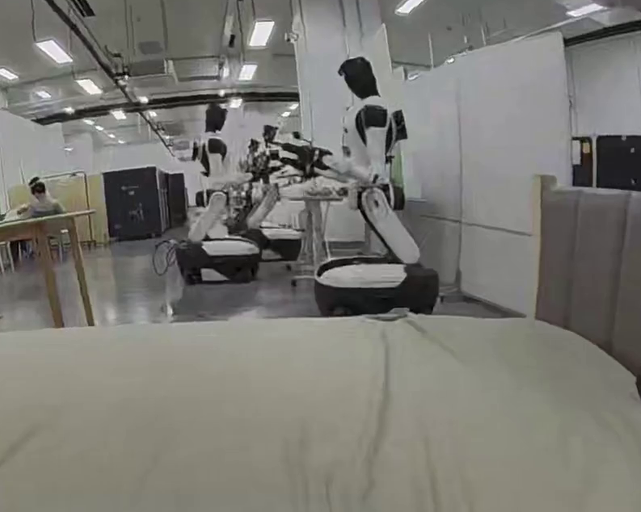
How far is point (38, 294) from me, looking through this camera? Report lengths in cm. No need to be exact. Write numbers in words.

three hundred ninety-nine centimetres

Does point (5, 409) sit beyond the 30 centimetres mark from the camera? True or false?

true

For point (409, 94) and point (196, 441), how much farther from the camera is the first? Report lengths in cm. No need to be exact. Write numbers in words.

three hundred thirty-six centimetres

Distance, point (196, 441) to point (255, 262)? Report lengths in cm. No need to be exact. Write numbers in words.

three hundred forty-four centimetres

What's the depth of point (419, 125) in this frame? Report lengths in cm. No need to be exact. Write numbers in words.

three hundred seventy-eight centimetres

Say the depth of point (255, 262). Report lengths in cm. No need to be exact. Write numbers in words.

three hundred ninety-two centimetres

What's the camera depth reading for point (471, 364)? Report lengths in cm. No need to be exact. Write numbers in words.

eighty-two centimetres

